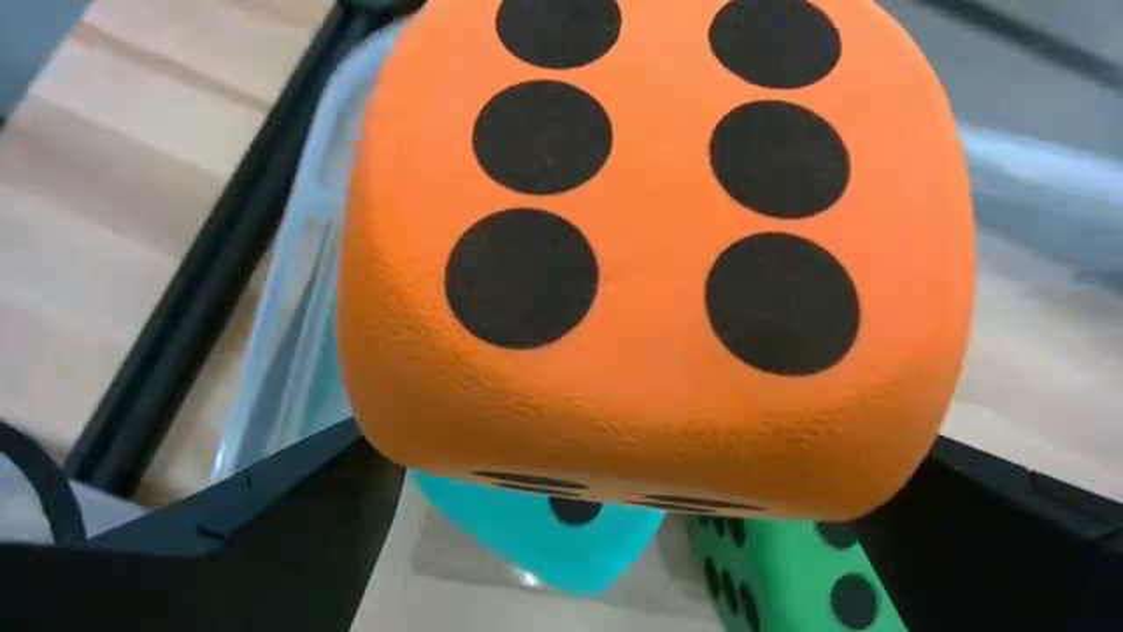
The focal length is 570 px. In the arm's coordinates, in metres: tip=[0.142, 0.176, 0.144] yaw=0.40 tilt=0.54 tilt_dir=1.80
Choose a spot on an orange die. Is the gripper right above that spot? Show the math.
Orange die: at (657, 265)
Where the gripper would land: (618, 420)
Offset right in the image ≈ -0.004 m
Offset up in the image ≈ 0.016 m
Image right, in the arm's axes = (cos(yaw), sin(yaw)) = (cos(0.40), sin(0.40)) = (0.921, 0.389)
Image up, in the arm's axes = (-sin(yaw), cos(yaw)) = (-0.389, 0.921)
Move = offset right × image right + offset up × image up = -0.004 × (0.921, 0.389) + 0.016 × (-0.389, 0.921) = (-0.010, 0.013) m
Goal = tip + move = (0.142, 0.176) + (-0.010, 0.013) = (0.132, 0.189) m
Length of the move = √((-0.010)² + 0.013²) = 0.016 m
Lined up (within 0.02 m)? 0.016 < 0.02, so yes
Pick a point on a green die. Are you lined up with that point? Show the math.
Green die: at (793, 581)
Where the gripper would land: (618, 420)
Offset right in the image ≈ 0.072 m
Offset up in the image ≈ -0.050 m
Image right, in the arm's axes = (cos(yaw), sin(yaw)) = (cos(0.40), sin(0.40)) = (0.921, 0.389)
Image up, in the arm's axes = (-sin(yaw), cos(yaw)) = (-0.389, 0.921)
Move = offset right × image right + offset up × image up = 0.072 × (0.921, 0.389) + (-0.050) × (-0.389, 0.921) = (0.086, -0.018) m
Goal = tip + move = (0.142, 0.176) + (0.086, -0.018) = (0.228, 0.158) m
Length of the move = √(0.086² + (-0.018)²) = 0.088 m
Lined up (within 0.02 m)? 0.088 ≥ 0.02, so no
